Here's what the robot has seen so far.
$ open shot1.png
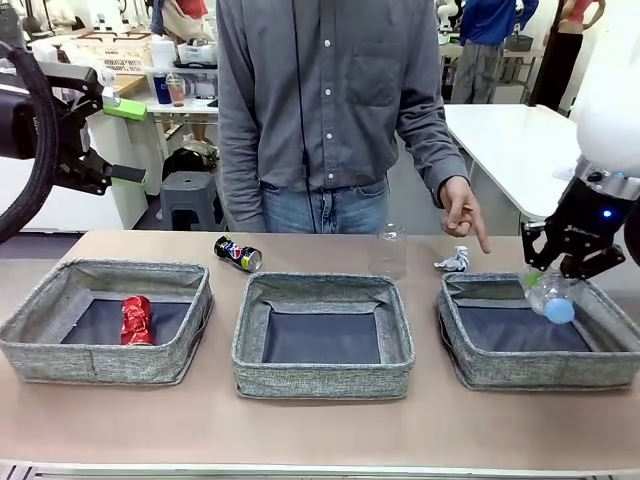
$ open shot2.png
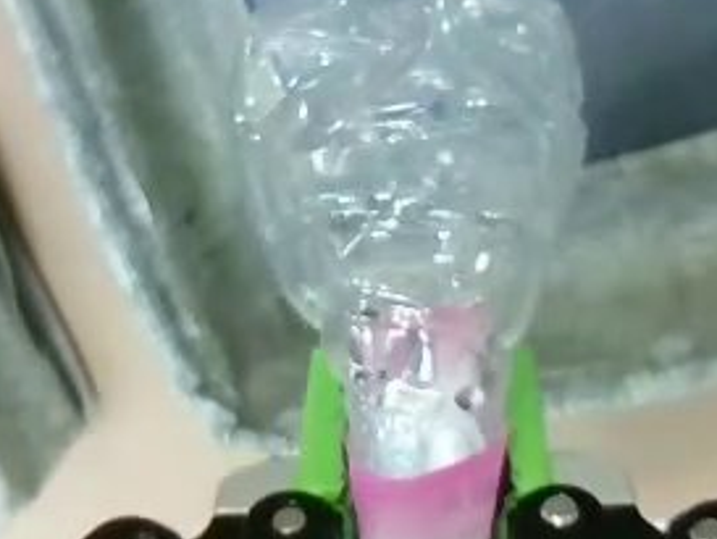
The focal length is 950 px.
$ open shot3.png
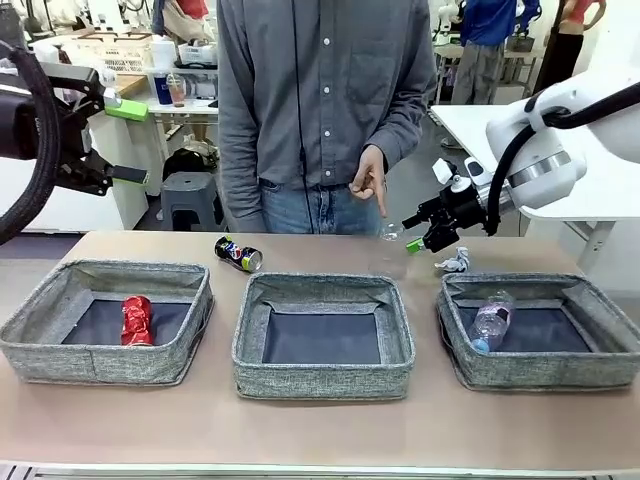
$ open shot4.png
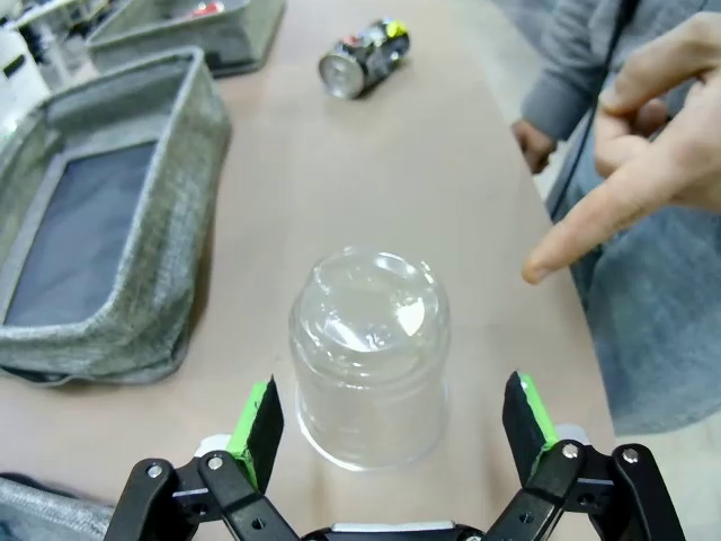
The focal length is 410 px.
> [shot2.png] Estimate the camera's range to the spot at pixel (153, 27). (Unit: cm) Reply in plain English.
Looking through the camera, the spot at pixel (153, 27) is about 29.3 centimeters away.
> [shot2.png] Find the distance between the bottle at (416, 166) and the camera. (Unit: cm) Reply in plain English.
Measured from the camera, the bottle at (416, 166) is 12.2 centimeters away.
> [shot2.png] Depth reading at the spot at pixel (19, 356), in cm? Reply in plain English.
The range from the camera to the spot at pixel (19, 356) is 34.7 centimeters.
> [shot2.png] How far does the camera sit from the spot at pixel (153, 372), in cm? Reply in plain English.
The distance between the lens and the spot at pixel (153, 372) is 38.1 centimeters.
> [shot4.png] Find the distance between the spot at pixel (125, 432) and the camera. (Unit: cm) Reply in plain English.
The z-distance from the camera to the spot at pixel (125, 432) is 21.9 centimeters.
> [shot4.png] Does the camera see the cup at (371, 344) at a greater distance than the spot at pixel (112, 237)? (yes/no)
no
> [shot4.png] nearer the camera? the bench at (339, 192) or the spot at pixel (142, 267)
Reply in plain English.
Between the spot at pixel (142, 267) and the bench at (339, 192), the nearer to the camera turns out to be the spot at pixel (142, 267).
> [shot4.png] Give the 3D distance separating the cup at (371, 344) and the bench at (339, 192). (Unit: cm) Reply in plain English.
The actual distance between the cup at (371, 344) and the bench at (339, 192) is close to 20.3 centimeters.
